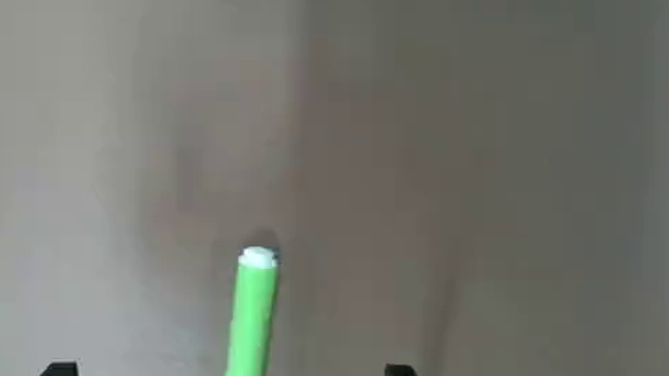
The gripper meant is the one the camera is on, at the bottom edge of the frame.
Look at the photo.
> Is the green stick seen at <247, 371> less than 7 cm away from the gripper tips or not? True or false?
true
